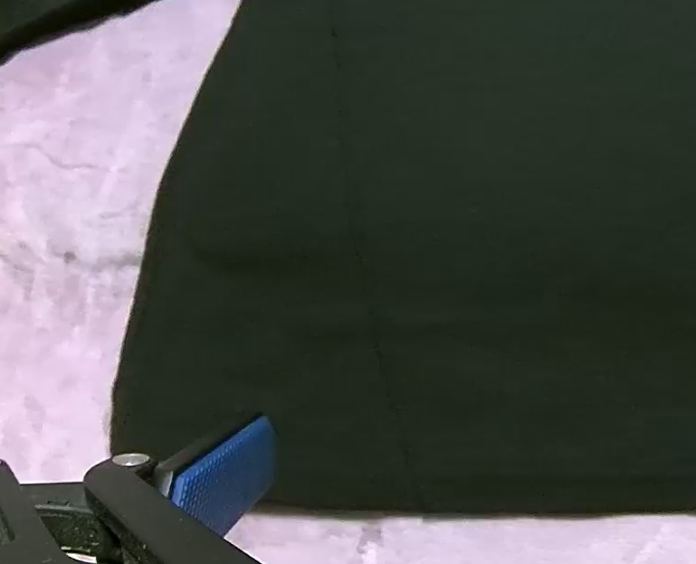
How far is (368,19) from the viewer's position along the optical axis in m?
0.353

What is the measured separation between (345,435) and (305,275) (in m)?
0.068

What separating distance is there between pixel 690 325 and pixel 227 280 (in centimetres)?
19.1

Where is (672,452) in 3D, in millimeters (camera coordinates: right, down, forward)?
(117, 65, 225)

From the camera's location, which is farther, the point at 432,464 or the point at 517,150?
the point at 517,150

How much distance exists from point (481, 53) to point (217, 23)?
167 mm

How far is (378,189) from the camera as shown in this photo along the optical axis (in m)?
0.292

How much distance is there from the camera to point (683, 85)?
299 mm

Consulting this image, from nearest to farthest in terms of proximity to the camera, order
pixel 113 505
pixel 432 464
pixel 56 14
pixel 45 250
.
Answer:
1. pixel 113 505
2. pixel 432 464
3. pixel 45 250
4. pixel 56 14

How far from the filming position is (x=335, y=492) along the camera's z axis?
0.797ft

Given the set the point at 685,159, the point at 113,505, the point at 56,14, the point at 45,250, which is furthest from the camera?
the point at 56,14

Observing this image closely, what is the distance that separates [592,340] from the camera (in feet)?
0.814

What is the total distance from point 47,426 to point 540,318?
0.218 metres

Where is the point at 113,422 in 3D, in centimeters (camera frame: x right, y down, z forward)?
(-9.8, 5.7, 26.3)

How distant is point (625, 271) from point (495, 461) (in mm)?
94

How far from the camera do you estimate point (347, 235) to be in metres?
0.283

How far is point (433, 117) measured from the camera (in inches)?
12.19

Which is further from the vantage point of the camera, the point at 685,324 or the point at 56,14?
the point at 56,14

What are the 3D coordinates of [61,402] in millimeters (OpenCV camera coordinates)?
(-131, 54, 283)

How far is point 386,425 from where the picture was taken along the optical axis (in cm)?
24.9

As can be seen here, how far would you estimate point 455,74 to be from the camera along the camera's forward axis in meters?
0.322

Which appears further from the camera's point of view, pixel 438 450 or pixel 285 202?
pixel 285 202

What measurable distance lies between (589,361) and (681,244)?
0.067 m
